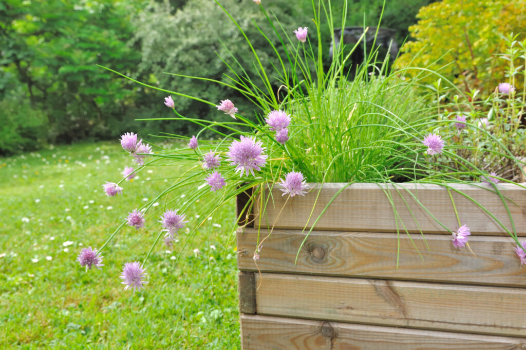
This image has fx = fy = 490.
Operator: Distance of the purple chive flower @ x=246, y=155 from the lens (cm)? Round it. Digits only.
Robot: 51
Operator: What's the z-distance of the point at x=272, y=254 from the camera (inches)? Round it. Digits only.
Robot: 25
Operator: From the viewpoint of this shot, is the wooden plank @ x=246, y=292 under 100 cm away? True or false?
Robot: True.
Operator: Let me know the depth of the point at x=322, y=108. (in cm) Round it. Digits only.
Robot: 67
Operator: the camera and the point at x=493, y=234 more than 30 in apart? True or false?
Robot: False.
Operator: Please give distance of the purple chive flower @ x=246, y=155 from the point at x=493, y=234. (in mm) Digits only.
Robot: 308
